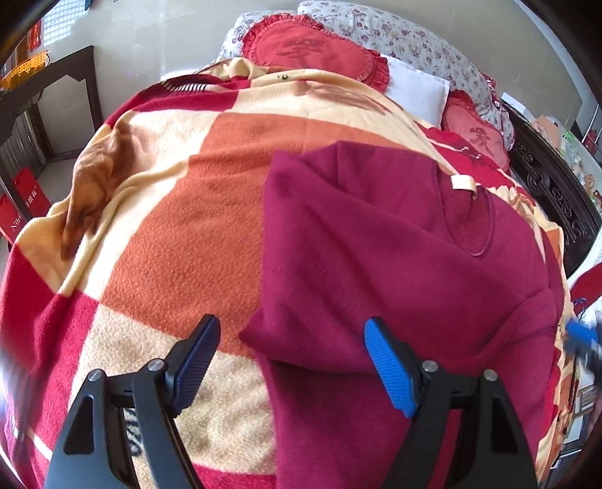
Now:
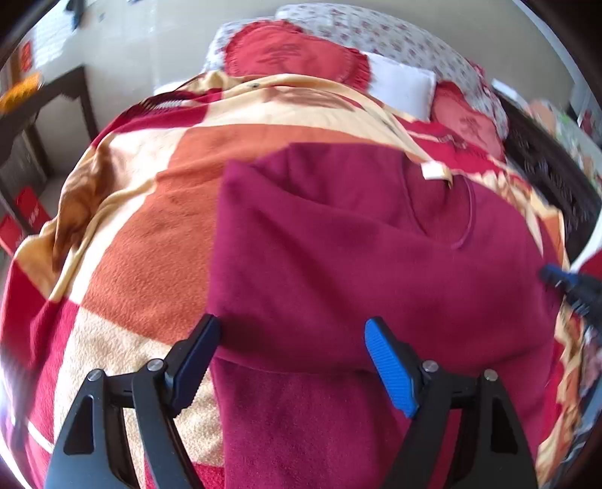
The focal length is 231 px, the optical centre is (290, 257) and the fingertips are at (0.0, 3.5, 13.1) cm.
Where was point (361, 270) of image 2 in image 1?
[407, 273]
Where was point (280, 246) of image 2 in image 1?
[332, 245]
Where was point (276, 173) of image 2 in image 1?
[324, 170]
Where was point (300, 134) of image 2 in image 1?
[340, 132]
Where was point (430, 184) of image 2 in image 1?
[458, 194]
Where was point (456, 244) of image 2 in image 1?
[478, 254]
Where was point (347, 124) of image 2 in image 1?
[381, 128]
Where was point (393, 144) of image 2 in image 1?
[423, 151]
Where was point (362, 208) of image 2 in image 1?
[403, 213]
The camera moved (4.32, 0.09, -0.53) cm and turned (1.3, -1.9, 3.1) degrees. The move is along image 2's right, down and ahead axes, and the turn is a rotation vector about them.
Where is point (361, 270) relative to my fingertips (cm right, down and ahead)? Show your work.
Same point in image 1: (407, 273)
Lens distortion: too large to triangulate
Estimated depth ≈ 16.4 cm
Right of the camera ≈ 5.2 cm
Down from the camera ≈ 1.0 cm
Offset = (right, down, depth) - fingertips = (5.2, 1.0, 16.4) - (0.0, 3.5, 13.1) = (5.2, -2.5, 3.3) cm
Between the fingers? no
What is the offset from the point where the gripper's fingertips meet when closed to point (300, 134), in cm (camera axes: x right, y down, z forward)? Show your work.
Same point in image 1: (340, 132)
Lens distortion: too large to triangulate
Estimated depth ≈ 22.5 cm
Right of the camera ≈ 1.0 cm
Down from the camera ≈ -13.3 cm
Offset = (right, down, depth) - fingertips = (1.0, -13.3, 22.5) - (0.0, 3.5, 13.1) = (1.0, -16.8, 9.4) cm
Between the fingers? no
